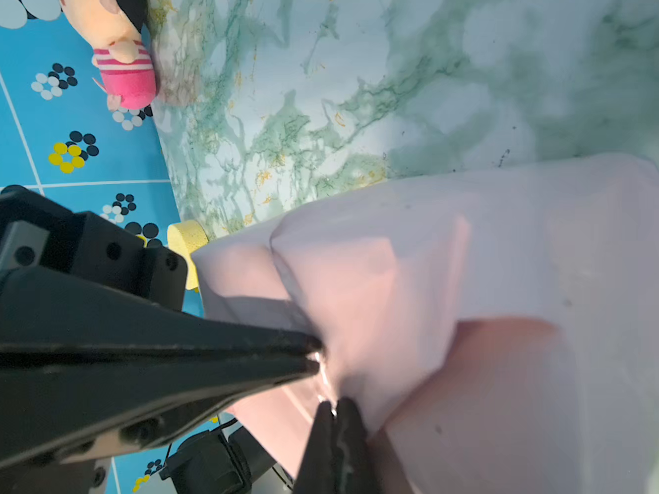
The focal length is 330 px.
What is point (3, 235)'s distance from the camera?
0.344ft

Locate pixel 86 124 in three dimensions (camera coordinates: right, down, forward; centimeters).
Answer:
(-41.0, -19.5, 54.3)

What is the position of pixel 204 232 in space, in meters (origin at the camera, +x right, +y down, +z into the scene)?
(-0.192, -0.023, 0.506)

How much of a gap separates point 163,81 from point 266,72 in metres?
0.266

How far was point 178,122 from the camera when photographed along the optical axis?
1.531ft

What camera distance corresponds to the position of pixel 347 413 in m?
0.087

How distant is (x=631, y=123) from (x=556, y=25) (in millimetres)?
49

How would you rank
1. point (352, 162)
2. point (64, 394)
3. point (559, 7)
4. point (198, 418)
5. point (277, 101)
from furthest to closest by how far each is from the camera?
point (277, 101) → point (352, 162) → point (559, 7) → point (198, 418) → point (64, 394)

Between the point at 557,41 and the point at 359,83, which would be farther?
the point at 359,83

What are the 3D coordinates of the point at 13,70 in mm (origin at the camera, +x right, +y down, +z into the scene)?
(-478, -250, 480)

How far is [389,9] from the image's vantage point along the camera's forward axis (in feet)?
0.626

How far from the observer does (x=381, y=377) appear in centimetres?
8.4

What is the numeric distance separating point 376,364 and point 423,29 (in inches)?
6.88

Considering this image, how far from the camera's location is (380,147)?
0.224m

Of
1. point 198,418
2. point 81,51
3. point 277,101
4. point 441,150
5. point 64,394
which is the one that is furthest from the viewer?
point 81,51

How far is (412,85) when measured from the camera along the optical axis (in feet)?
0.637

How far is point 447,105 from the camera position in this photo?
18.3 cm

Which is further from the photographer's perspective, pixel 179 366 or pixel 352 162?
pixel 352 162

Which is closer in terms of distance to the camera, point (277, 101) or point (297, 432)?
point (297, 432)

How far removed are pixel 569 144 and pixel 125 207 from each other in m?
0.652

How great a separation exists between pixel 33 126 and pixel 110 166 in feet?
0.368

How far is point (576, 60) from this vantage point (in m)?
0.139

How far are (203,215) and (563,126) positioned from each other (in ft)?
1.476
